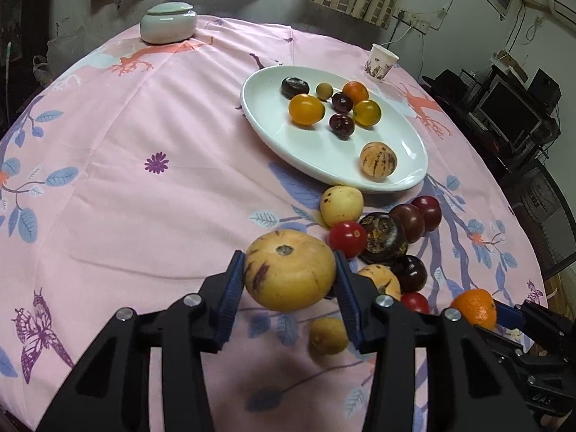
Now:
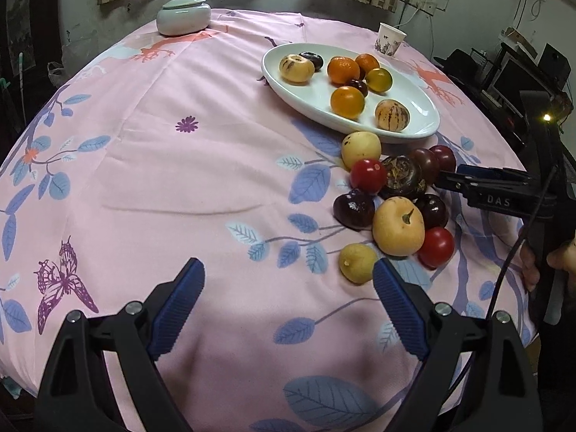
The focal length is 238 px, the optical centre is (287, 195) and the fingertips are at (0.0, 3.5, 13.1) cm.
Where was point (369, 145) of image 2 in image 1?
[350, 205]
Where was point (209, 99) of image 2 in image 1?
[181, 131]
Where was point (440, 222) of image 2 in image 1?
[418, 285]
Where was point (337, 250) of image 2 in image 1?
[308, 319]
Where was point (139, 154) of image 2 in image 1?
[104, 196]
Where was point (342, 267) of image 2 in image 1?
[313, 341]
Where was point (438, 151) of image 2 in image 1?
[424, 203]
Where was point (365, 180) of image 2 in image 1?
[343, 247]
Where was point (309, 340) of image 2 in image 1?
[278, 406]
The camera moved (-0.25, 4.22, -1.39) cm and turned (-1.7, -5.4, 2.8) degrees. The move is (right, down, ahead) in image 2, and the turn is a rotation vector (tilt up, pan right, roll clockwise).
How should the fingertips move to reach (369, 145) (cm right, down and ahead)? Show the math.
Match in image 1: (350, 205)
Lens distortion: small
Without the rotation = (350, 205) rotated by (1.7, 5.4, -2.8) degrees = (375, 194)
Disparity in y = 194 - 145 = 49 px
Pixels from centre = 194 - 195 = -1 px
Depth = (focal length · move down - pixels from centre · move ahead) / disparity = (238 · 4.22 - (-1) · (-1.39)) / 49 = (1004.36 - 1.39) / 49 = 1002.97 / 49 = 20.5 cm
Right of the camera ≈ 7.4 cm
Down from the camera ≈ -4.5 cm
From the fingertips = (right, down, depth) - fingertips = (7.4, -4.5, 20.5) - (0.0, 3.5, 13.1) = (7.4, -8.0, 7.4) cm
Between the fingers? no
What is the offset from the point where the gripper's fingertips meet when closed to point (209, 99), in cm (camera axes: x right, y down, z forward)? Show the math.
Match in image 1: (181, 131)
Lens distortion: too large to triangulate
Estimated depth ≈ 25.3 cm
Right of the camera ≈ -9.3 cm
Down from the camera ≈ -11.3 cm
From the fingertips = (right, down, depth) - fingertips = (-9.3, -11.3, 25.3) - (0.0, 3.5, 13.1) = (-9.3, -14.8, 12.2) cm
Between the fingers? no
